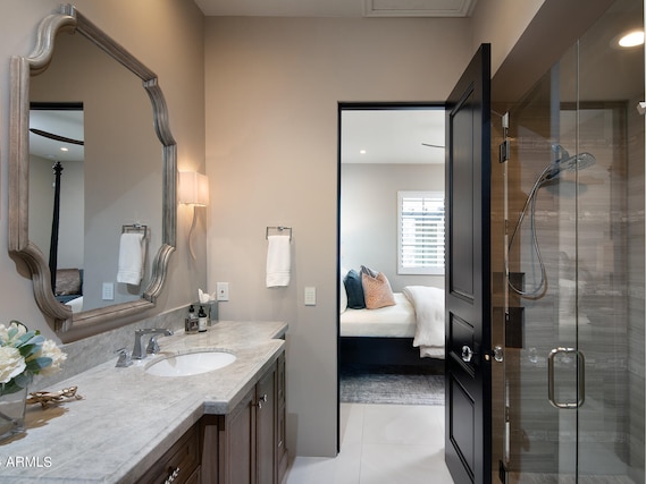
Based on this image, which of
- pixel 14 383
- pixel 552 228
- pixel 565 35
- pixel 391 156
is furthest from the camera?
pixel 391 156

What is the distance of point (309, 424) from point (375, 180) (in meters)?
4.38

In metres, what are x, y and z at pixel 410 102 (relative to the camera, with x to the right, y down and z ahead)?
(0.58, -0.93, 2.45)

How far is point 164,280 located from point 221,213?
70cm

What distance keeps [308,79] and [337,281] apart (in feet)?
4.50

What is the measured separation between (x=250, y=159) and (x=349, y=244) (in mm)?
3799

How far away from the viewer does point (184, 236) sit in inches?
88.7

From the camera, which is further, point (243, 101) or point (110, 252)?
point (243, 101)

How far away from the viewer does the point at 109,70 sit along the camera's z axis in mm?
1625

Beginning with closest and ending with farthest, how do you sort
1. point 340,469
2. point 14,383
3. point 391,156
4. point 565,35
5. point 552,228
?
point 14,383
point 565,35
point 552,228
point 340,469
point 391,156

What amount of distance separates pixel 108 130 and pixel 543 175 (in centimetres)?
218

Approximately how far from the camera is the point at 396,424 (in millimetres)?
2902

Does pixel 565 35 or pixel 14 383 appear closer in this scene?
pixel 14 383

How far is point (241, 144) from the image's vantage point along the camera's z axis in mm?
2518

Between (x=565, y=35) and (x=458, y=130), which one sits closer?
(x=565, y=35)

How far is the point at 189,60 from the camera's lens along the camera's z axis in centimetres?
231

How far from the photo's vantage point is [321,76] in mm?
2479

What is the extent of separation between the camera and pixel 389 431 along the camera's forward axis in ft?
9.17

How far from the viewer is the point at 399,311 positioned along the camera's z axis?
4.07 m

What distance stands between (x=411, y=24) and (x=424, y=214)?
12.8ft

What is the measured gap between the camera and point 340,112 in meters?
2.53

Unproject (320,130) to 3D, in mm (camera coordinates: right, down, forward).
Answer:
(-13, -747, 2484)

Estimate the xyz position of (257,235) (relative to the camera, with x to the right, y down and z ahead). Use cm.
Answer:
(-44, -5, 251)
